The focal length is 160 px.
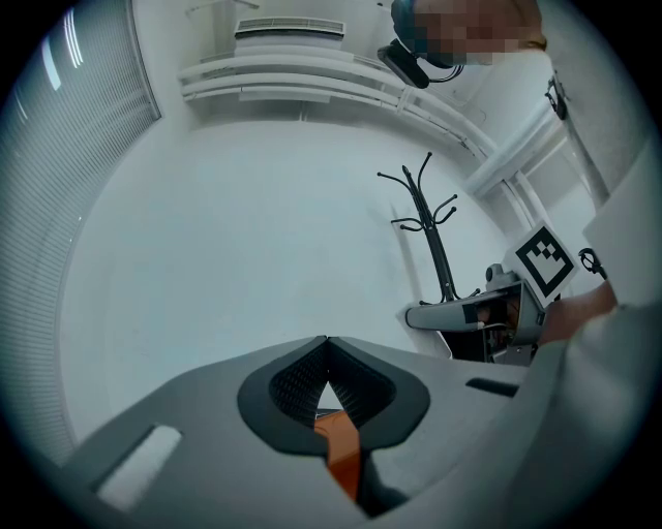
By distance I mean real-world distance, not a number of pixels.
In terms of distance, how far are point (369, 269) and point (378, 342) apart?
1.050ft

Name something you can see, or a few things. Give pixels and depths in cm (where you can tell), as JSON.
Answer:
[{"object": "orange box", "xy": [340, 445]}, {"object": "coat stand", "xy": [433, 222], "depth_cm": 59.6}]

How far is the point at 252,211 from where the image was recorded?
69.3 cm

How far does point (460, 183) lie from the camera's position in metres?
1.295

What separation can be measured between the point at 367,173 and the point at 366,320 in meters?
0.927

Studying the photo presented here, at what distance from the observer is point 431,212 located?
952mm

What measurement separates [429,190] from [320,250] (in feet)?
3.467

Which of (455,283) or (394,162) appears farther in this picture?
(394,162)

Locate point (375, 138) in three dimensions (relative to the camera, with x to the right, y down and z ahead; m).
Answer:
(0.435, -1.169, 1.207)

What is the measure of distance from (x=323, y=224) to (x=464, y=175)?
208.8cm

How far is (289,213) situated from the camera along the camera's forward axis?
0.724 metres

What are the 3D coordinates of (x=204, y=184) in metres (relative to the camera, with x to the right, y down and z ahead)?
(-0.725, -0.455, 0.701)

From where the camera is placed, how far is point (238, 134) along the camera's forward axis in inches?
36.12

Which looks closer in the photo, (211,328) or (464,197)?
(211,328)

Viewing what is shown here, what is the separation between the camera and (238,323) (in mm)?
514

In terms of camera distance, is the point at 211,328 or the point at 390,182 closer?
the point at 211,328

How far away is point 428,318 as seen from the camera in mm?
540

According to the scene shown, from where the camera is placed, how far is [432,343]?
0.623 m
